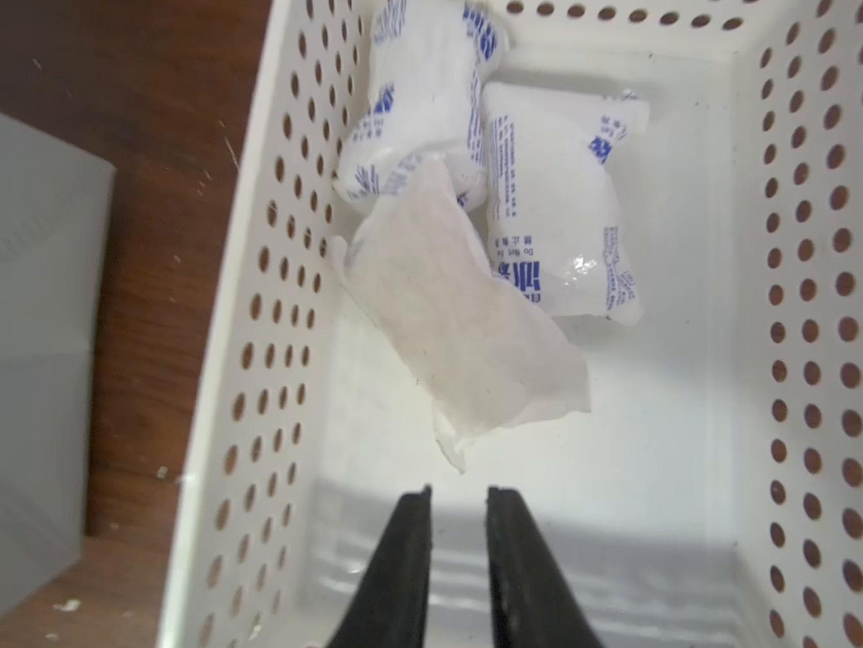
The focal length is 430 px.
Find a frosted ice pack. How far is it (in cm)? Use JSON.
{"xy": [556, 247], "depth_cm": 18.2}
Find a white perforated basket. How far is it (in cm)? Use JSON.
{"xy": [751, 504], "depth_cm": 18.4}
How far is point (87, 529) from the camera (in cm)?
19.9
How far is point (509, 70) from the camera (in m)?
0.235
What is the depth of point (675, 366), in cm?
20.2
